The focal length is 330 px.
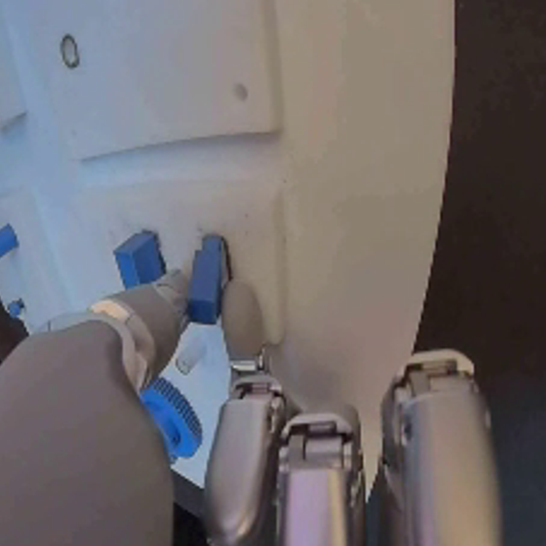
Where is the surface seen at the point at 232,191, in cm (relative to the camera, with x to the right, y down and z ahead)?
(-1.4, -2.4, 11.9)

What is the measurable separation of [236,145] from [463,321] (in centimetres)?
9.5

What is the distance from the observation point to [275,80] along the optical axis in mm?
100

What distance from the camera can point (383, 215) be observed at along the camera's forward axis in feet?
0.350

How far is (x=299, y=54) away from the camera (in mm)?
96

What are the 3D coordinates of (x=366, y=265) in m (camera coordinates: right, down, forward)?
(0.033, -0.003, 0.116)

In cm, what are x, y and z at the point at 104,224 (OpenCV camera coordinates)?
(-8.5, -2.3, 15.3)

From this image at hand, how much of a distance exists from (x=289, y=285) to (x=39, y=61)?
15.0 centimetres

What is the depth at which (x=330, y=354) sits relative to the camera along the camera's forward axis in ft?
0.446

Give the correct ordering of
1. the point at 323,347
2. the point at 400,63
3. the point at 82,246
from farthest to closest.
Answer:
the point at 82,246 → the point at 323,347 → the point at 400,63

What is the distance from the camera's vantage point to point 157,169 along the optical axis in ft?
0.446

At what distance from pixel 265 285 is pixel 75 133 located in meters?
0.109

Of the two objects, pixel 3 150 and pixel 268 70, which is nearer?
pixel 268 70

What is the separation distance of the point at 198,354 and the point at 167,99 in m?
0.101

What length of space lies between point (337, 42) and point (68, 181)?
15.5 centimetres

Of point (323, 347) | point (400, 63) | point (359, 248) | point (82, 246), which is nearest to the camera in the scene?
point (400, 63)

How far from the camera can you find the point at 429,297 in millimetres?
114

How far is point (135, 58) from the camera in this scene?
0.109 m

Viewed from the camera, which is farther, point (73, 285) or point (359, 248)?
point (73, 285)

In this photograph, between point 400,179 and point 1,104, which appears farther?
point 1,104

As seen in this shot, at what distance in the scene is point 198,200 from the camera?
125 mm

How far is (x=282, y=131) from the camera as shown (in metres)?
0.109
